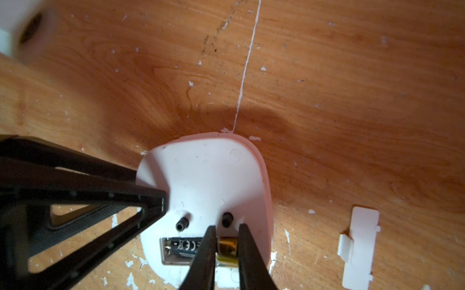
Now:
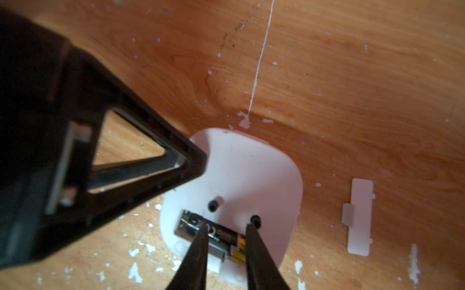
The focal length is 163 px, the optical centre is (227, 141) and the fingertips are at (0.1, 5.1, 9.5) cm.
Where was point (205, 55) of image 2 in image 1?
[185, 63]
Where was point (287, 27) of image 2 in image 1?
[279, 22]
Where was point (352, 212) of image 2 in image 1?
[349, 244]
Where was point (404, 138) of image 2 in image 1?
[427, 160]
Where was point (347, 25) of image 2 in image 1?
[359, 11]
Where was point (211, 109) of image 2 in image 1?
[193, 126]
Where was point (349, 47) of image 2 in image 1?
[360, 41]
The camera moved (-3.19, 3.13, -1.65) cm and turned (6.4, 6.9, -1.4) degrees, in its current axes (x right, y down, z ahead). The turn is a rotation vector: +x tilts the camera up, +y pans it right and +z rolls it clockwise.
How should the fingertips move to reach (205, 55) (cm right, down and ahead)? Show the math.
In image 1: (185, 63)
Lens distortion: small
Without the rotation = (185, 63) rotated by (-6.4, -6.9, 1.4) degrees = (168, 81)
Disparity in x = 168 - 205 = -37 px
Pixels from centre = 168 - 227 = -59 px
Depth = (focal length * move right - pixels from centre * move ahead) / disparity = (163 * (-3.19) - (-59) * (-1.65)) / (-37) = (-519.97 - 97.35) / (-37) = -617.32 / (-37) = 16.7 cm
Right of the camera: about -2.3 cm
Down from the camera: about -8.3 cm
Offset = (right, down, depth) - fingertips = (-2.3, -8.3, 16.7) - (0.1, 5.1, 9.5) = (-2.4, -13.4, 7.2) cm
Between the fingers? no
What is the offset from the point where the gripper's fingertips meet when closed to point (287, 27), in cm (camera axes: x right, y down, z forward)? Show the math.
In image 1: (279, 22)
Lens distortion: small
Without the rotation = (279, 22) rotated by (-6.4, -6.9, 1.4) degrees = (258, 52)
Disparity in x = 258 - 287 = -29 px
Pixels from centre = 258 - 227 = 31 px
Depth = (focal length * move right - pixels from centre * move ahead) / disparity = (163 * (-3.19) - 31 * (-1.65)) / (-29) = (-519.97 - (-51.15)) / (-29) = -468.82 / (-29) = 16.2 cm
Right of the camera: about 6.0 cm
Down from the camera: about -10.6 cm
Offset = (right, down, depth) - fingertips = (6.0, -10.6, 16.2) - (0.1, 5.1, 9.5) = (5.9, -15.7, 6.7) cm
Between the fingers? no
